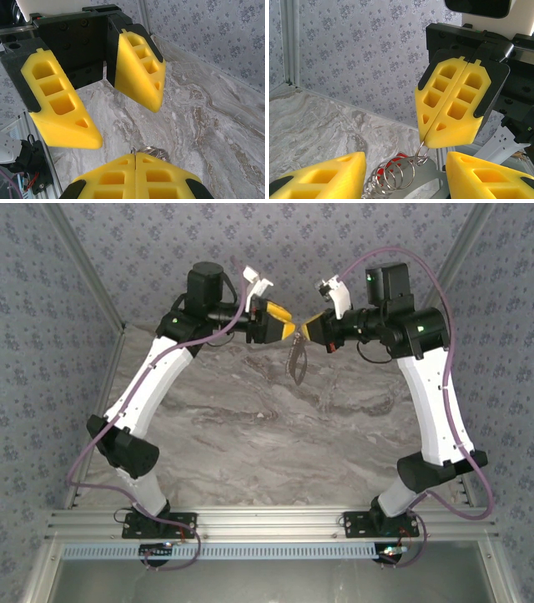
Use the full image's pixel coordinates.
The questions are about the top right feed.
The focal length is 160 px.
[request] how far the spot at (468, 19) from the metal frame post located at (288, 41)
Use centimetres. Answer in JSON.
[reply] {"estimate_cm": 72.9}
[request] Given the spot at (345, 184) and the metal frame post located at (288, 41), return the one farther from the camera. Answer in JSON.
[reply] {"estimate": "metal frame post located at (288, 41)"}
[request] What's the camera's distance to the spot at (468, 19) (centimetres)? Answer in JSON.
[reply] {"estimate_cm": 12.9}
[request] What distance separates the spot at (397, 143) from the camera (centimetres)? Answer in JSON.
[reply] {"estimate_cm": 66.3}
